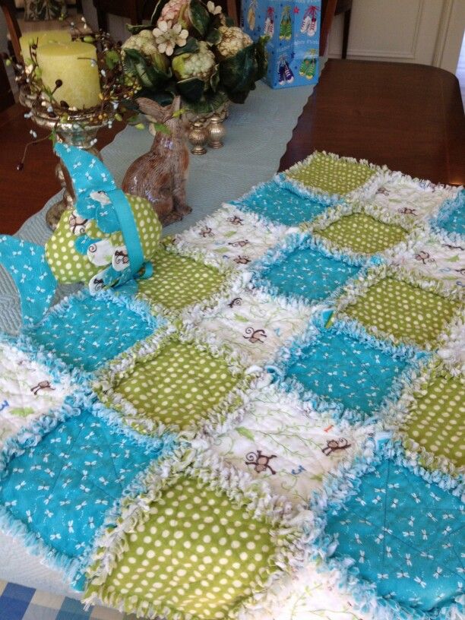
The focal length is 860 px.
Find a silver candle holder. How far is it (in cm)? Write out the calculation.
Pixel: (71, 136)
Edges: (54, 229), (69, 110)
Size in the image = sqrt((69 - 54)^2 + (229 - 110)^2) = 120 px
Actual size ≈ 16.9 cm
Distance = focal length * actual size / size in the image = 860 * 16.9 / 120 = 121.1 cm
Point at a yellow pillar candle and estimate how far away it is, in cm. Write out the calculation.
Pixel: (71, 72)
Edges: (49, 43), (95, 105)
Size in the image = sqrt((95 - 49)^2 + (105 - 43)^2) = 77 px
Actual size ≈ 10.5 cm
Distance = focal length * actual size / size in the image = 860 * 10.5 / 77 = 117.3 cm
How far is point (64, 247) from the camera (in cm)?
109.3
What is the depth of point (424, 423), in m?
0.966
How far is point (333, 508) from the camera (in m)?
0.885
